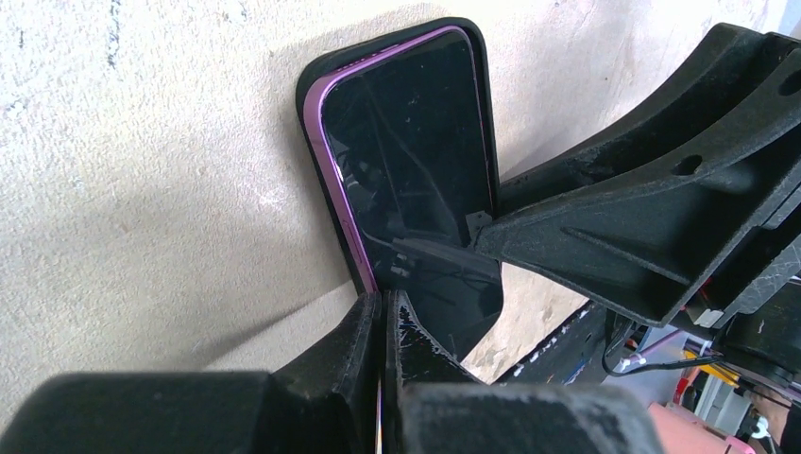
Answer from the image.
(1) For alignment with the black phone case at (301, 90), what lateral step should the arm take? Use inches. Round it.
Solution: 1 left
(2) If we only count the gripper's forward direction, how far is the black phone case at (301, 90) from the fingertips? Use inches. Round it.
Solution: 1
